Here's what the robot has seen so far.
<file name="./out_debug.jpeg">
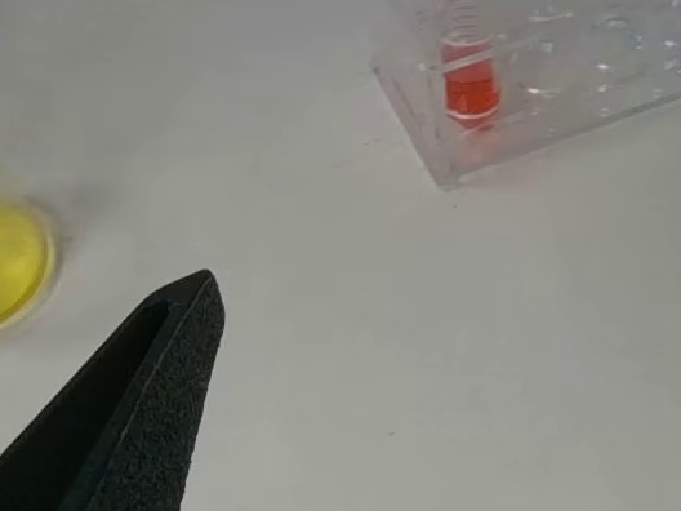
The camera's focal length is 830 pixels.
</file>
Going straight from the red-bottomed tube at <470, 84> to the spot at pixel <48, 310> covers 211 mm.
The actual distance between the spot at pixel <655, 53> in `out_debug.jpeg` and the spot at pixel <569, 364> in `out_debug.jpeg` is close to 194 mm.
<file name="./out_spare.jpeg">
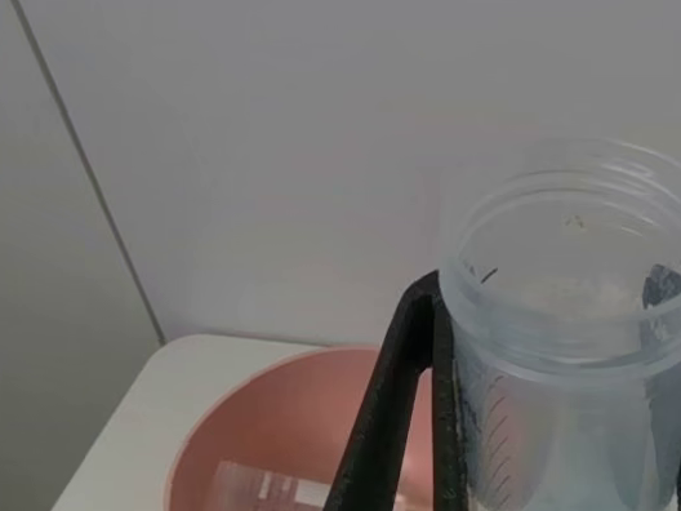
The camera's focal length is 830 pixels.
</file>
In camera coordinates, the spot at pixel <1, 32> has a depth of 438 mm.
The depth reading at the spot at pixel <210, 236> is 492 mm.
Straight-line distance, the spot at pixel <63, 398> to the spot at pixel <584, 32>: 480 mm.
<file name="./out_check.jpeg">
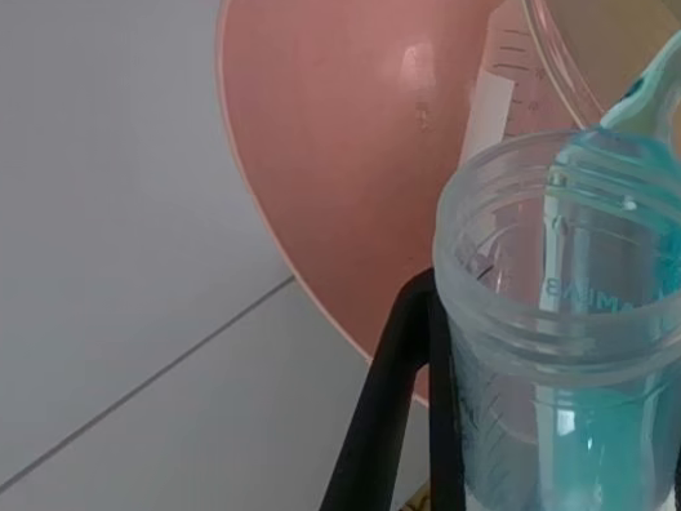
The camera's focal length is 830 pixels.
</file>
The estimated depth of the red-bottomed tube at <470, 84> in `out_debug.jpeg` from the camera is 376 mm.
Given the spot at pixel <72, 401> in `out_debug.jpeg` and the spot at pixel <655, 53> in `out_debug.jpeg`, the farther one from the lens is the spot at pixel <655, 53> in `out_debug.jpeg`.
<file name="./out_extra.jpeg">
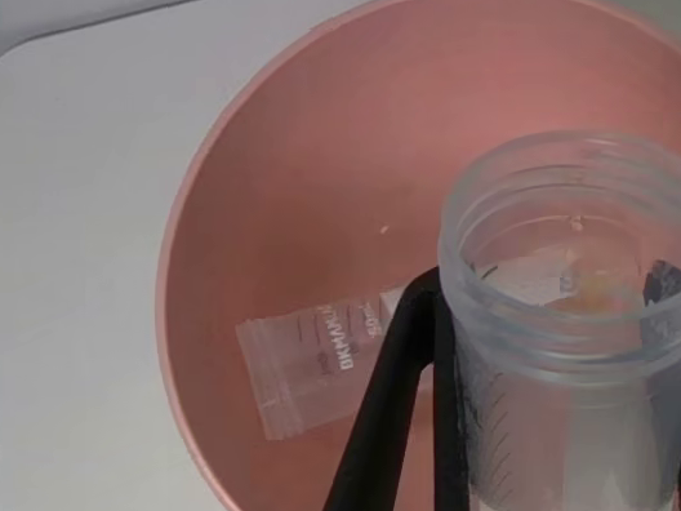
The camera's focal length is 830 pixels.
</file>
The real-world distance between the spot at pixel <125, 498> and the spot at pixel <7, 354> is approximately 66 mm.
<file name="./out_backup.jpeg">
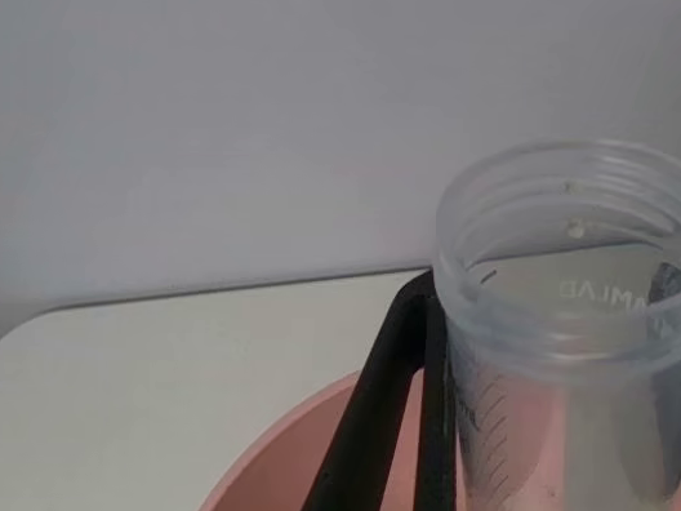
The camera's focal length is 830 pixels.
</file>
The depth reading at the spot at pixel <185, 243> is 282 mm.
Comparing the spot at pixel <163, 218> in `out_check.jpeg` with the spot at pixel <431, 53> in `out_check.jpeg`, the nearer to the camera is the spot at pixel <431, 53> in `out_check.jpeg`.
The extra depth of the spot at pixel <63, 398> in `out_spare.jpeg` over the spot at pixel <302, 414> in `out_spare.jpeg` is 230 mm.
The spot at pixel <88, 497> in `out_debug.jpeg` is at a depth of 81 mm.
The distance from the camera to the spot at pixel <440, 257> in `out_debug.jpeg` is 381 mm.
